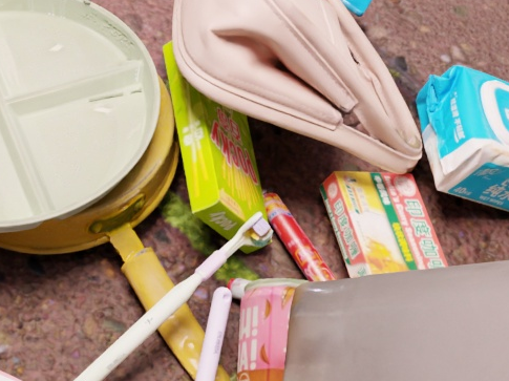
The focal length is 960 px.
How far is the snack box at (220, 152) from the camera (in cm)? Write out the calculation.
Edges: (170, 43), (204, 223)
Physical size: about 14.0 cm
Size in the image = sqrt((204 - 170)^2 + (223 - 43)^2) = 183 px
Depth = focal length * physical size / size in the image = 960 * 14.0 / 183 = 73.4 cm
